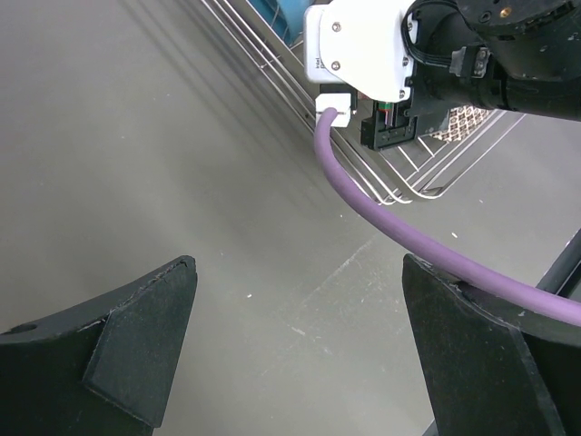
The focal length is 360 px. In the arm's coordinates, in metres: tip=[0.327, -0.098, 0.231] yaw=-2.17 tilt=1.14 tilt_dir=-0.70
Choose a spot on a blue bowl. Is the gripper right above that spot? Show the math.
Blue bowl: pixel (287, 26)
Where the gripper would land: (254, 292)
Offset right in the image ≈ 0.019 m
Offset up in the image ≈ 0.255 m
Image right, in the arm's axes = (cos(yaw), sin(yaw)) = (cos(-2.17), sin(-2.17)) = (-0.564, -0.826)
Image up, in the arm's axes = (-sin(yaw), cos(yaw)) = (0.826, -0.564)
Move = offset right * image right + offset up * image up = 0.019 * (-0.564, -0.826) + 0.255 * (0.826, -0.564) = (0.200, -0.160) m
New position = tip + move = (0.327, -0.098) + (0.200, -0.160) = (0.527, -0.258) m
Distance to move = sqrt(0.200^2 + (-0.160)^2) = 0.256 m
Lined up (within 0.02 m)? 0.256 >= 0.02, so no
